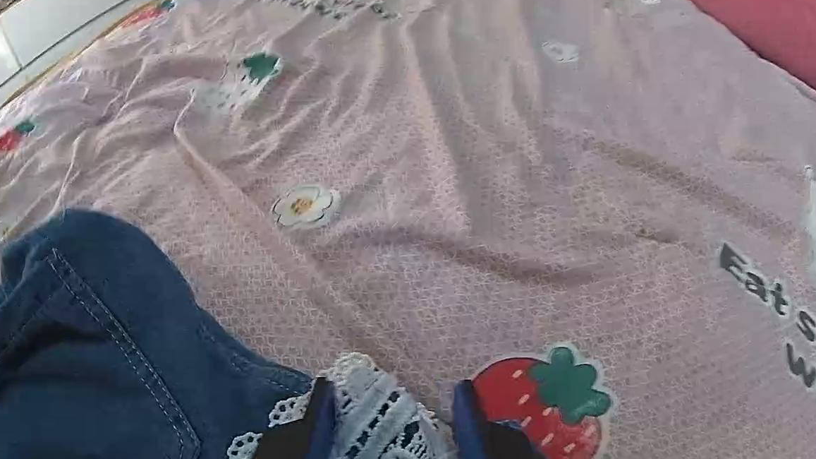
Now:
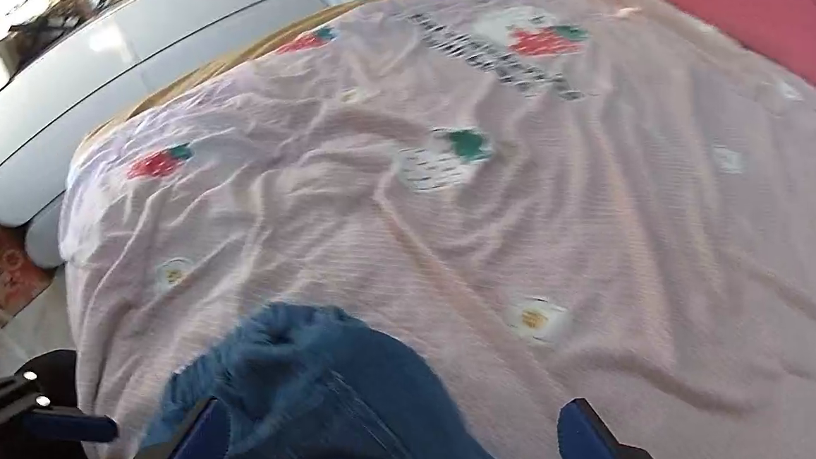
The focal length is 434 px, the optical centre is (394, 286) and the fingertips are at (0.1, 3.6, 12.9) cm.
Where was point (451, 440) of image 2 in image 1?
[169, 316]
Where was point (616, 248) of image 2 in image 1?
[403, 130]
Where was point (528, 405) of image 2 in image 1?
[283, 288]
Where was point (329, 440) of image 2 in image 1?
[45, 314]
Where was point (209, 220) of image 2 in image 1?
[36, 176]
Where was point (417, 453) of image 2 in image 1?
[133, 330]
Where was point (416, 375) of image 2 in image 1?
[137, 251]
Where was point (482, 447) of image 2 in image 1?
[227, 333]
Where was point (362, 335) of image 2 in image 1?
[87, 216]
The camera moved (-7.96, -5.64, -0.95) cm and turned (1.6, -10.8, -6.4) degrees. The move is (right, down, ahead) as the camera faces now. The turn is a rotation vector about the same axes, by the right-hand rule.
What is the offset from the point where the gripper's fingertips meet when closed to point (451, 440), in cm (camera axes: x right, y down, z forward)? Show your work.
Same point in image 1: (169, 316)
Lens distortion: too large to triangulate
Depth by eye ≈ 16.5 cm
Right of the camera ≈ 2.3 cm
Down from the camera ≈ 6.2 cm
From the fingertips = (right, down, depth) - fingertips = (2.3, 6.2, 16.5) - (0.1, 3.6, 12.9) = (2.2, 2.6, 3.6) cm
Between the fingers? no
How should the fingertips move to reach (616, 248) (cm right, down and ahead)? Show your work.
Same point in image 1: (403, 130)
Lens distortion: too large to triangulate
Depth by eye ≈ 24.8 cm
Right of the camera ≈ 14.1 cm
Down from the camera ≈ -2.4 cm
From the fingertips = (right, down, depth) - fingertips = (14.1, -2.4, 24.8) - (0.1, 3.6, 12.9) = (14.0, -6.0, 11.9) cm
Between the fingers? no
